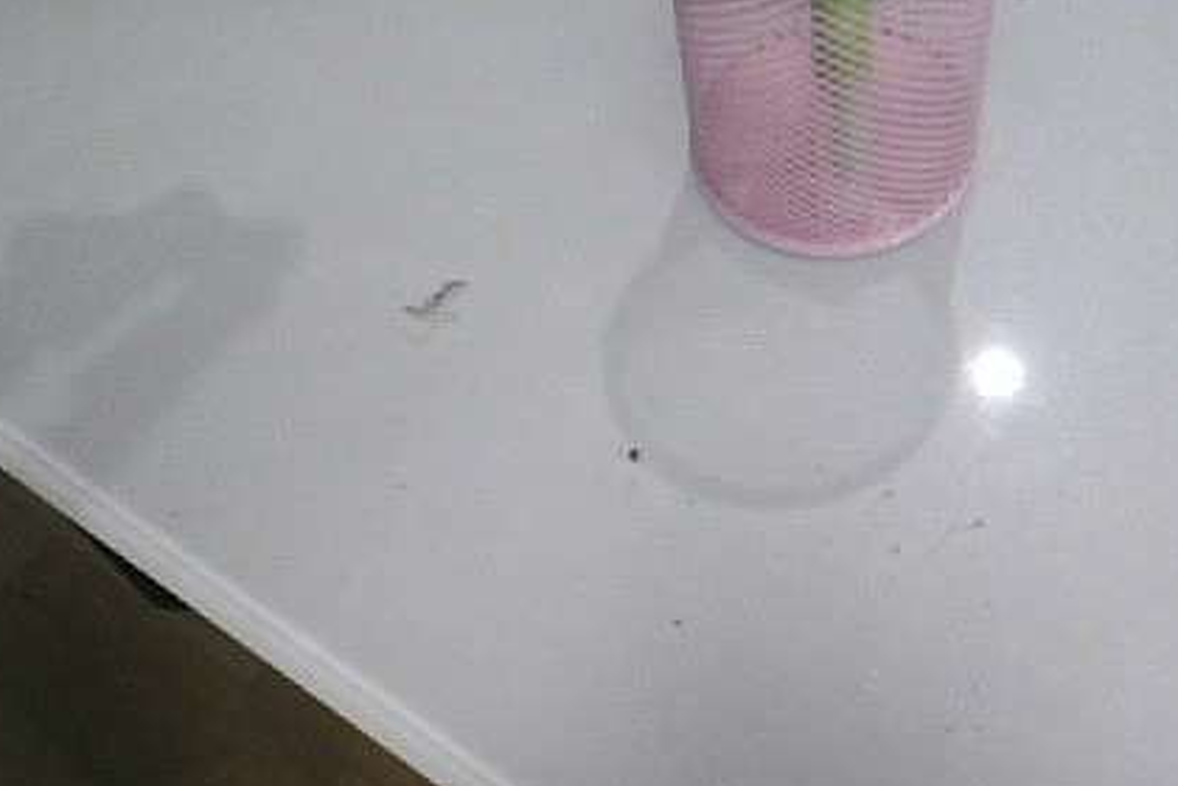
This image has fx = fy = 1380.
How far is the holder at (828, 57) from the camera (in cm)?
33.8
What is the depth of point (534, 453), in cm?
35.4
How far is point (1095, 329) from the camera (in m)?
0.360
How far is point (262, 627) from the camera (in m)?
0.337
